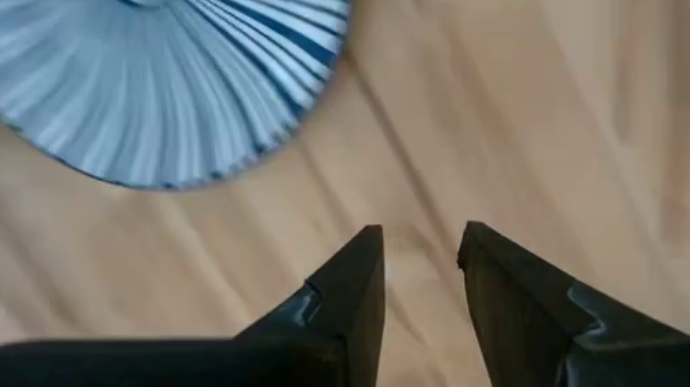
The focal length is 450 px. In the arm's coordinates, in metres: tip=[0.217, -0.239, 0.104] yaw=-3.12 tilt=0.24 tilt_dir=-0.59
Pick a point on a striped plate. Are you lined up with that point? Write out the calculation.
Striped plate: pixel (142, 42)
Spot straight below the gripper: (446, 163)
Error right in the image ≈ -0.149 m
Error up in the image ≈ 0.057 m
Image right, in the arm's axes = (cos(yaw), sin(yaw)) = (cos(-3.12), sin(-3.12)) = (-1.000, -0.022)
Image up, in the arm's axes = (-sin(yaw), cos(yaw)) = (0.022, -1.000)
Move = error right · image right + error up · image up = -0.149 · (-1.000, -0.022) + 0.057 · (0.022, -1.000) = (0.150, -0.054) m
Target = tip + move = (0.217, -0.239) + (0.150, -0.054) = (0.367, -0.293) m
Distance to move = √(0.150² + (-0.054)²) = 0.159 m
Lined up (within 0.02 m)? 0.159 ≥ 0.02, so no
